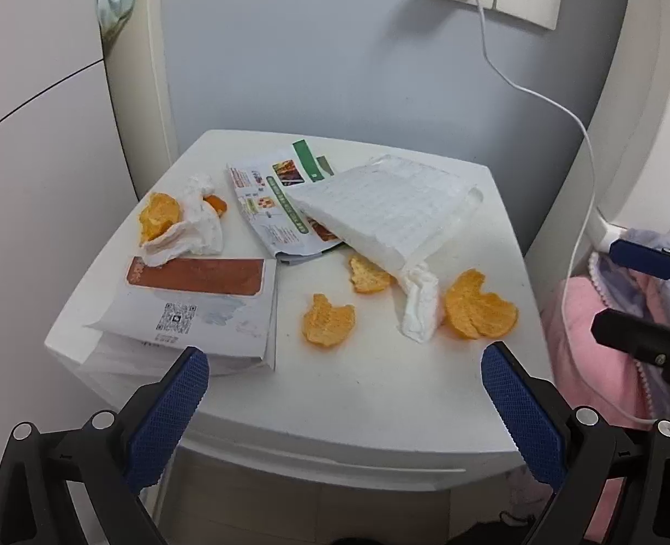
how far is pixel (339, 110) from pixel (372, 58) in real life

That's roughly 8.4 cm.

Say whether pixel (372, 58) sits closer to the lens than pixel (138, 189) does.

yes

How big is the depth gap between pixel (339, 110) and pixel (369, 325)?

Estimated 17.9 cm.

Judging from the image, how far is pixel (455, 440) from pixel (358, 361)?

approx 7.9 cm

